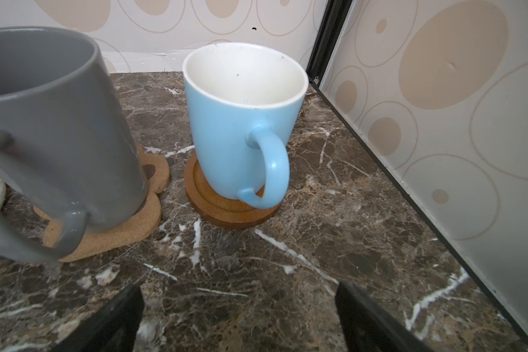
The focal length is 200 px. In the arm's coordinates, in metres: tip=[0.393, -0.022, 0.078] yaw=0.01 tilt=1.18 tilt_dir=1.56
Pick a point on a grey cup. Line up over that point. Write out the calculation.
Grey cup: pixel (39, 121)
Spot straight below the gripper: (231, 319)
Error right in the image ≈ -0.094 m
Error up in the image ≈ 0.055 m
Image right, in the arm's axes = (cos(yaw), sin(yaw)) = (cos(0.01), sin(0.01)) = (1.000, 0.010)
Image up, in the arm's axes = (-sin(yaw), cos(yaw)) = (-0.010, 1.000)
Move = error right × image right + error up × image up = -0.094 × (1.000, 0.010) + 0.055 × (-0.010, 1.000) = (-0.095, 0.054) m
Goal = tip + move = (0.393, -0.022) + (-0.095, 0.054) = (0.298, 0.032) m
Distance to move = √((-0.095)² + 0.054²) = 0.109 m
Lined up already (within 0.02 m)? 0.109 ≥ 0.02, so no
